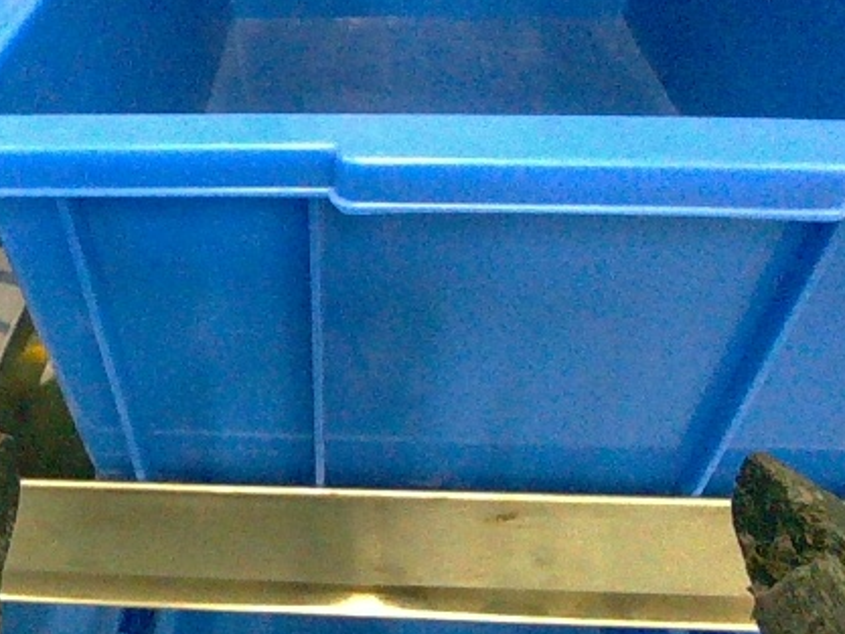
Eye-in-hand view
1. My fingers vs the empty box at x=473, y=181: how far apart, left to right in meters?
right by 0.028
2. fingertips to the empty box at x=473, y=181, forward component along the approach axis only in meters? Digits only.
0.092
